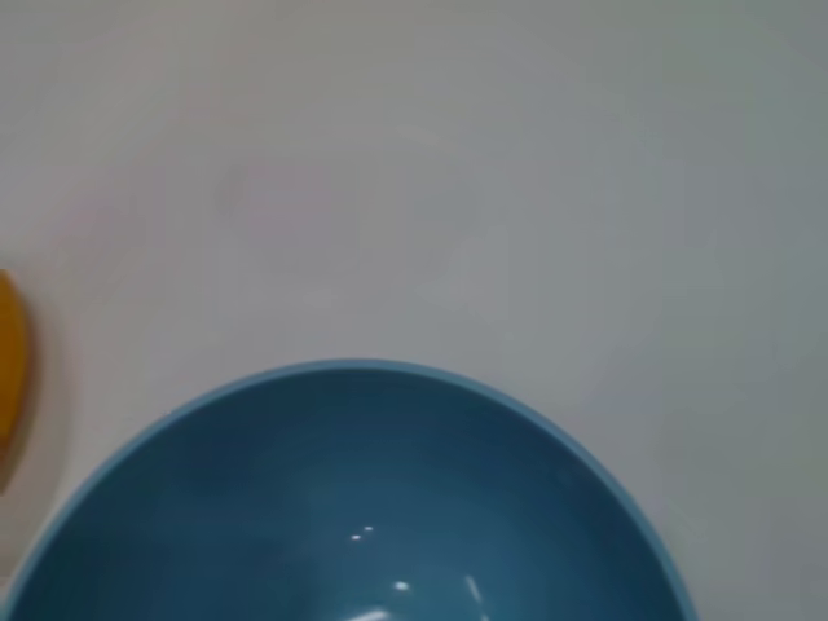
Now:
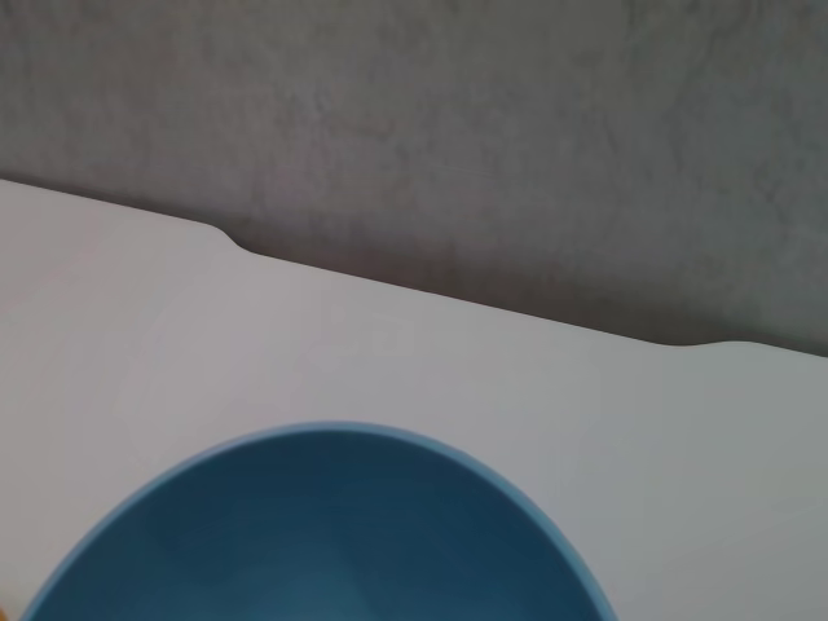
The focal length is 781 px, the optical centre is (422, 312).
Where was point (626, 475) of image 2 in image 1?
[741, 104]
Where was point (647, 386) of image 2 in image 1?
[767, 0]
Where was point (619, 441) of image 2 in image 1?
[731, 66]
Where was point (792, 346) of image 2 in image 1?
out of view
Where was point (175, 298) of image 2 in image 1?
out of view
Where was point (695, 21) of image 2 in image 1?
out of view
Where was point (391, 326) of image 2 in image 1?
out of view
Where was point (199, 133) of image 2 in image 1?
out of view
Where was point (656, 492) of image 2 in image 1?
[778, 122]
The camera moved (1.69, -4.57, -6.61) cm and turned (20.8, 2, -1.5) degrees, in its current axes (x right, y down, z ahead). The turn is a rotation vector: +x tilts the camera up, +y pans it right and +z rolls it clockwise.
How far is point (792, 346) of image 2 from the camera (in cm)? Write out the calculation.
Match in image 1: out of view, so can't triangulate
Depth ~ 52.9 cm
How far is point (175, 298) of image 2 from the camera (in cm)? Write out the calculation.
Match in image 1: out of view, so can't triangulate
Depth ~ 55.6 cm
